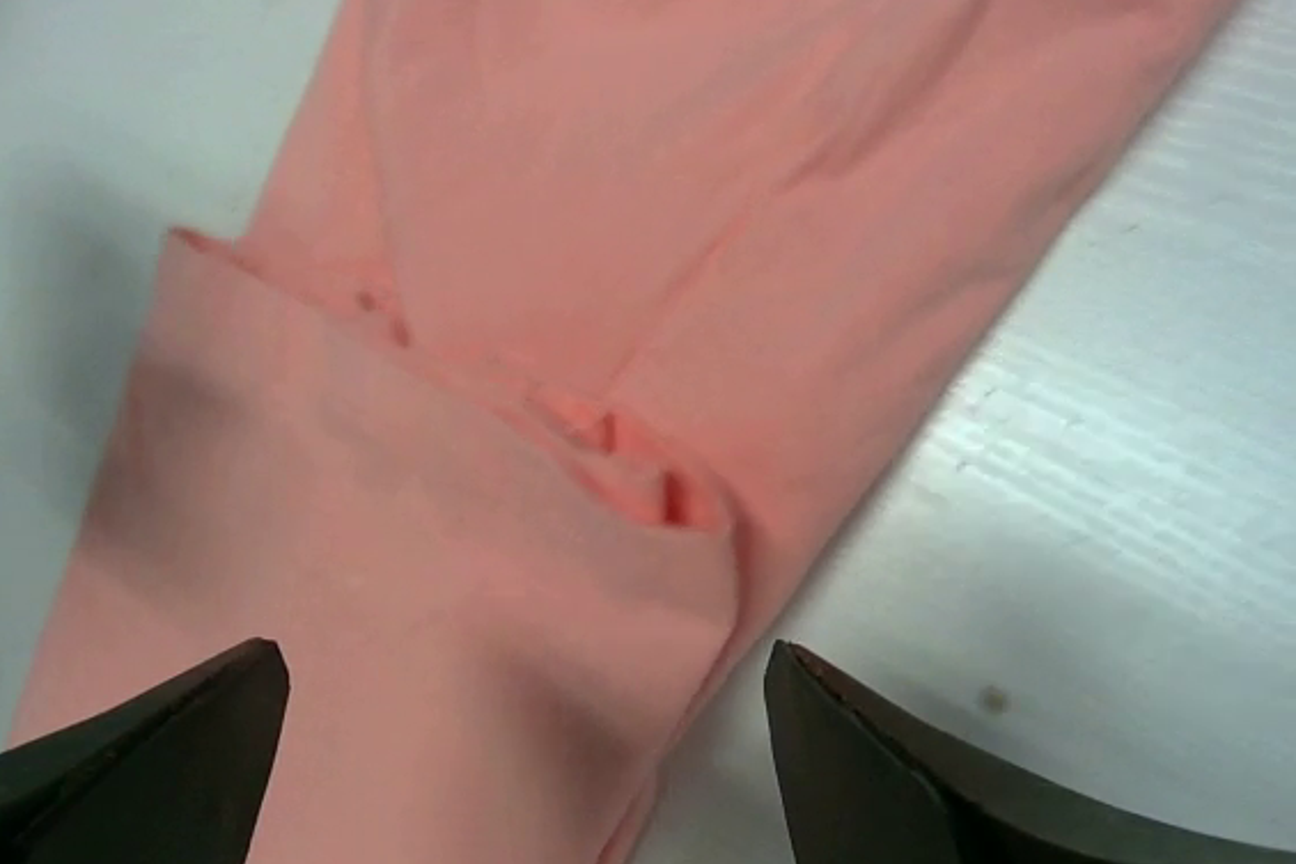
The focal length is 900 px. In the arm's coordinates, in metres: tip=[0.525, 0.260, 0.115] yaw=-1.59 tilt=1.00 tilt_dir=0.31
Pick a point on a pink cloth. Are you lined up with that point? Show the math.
Pink cloth: pixel (599, 289)
Going straight down, the gripper lands at: (684, 641)
Error right in the picture ≈ -0.028 m
Error up in the picture ≈ 0.095 m
Picture right, in the arm's axes = (cos(yaw), sin(yaw)) = (cos(-1.59), sin(-1.59)) = (-0.019, -1.000)
Picture up, in the arm's axes = (-sin(yaw), cos(yaw)) = (1.000, -0.019)
Move = error right * picture right + error up * picture up = -0.028 * (-0.019, -1.000) + 0.095 * (1.000, -0.019) = (0.096, 0.026) m
New position = tip + move = (0.525, 0.260) + (0.096, 0.026) = (0.621, 0.286) m
Length of the move = sqrt(0.096^2 + 0.026^2) = 0.099 m
Lined up (within 0.02 m)? 0.099 >= 0.02, so no
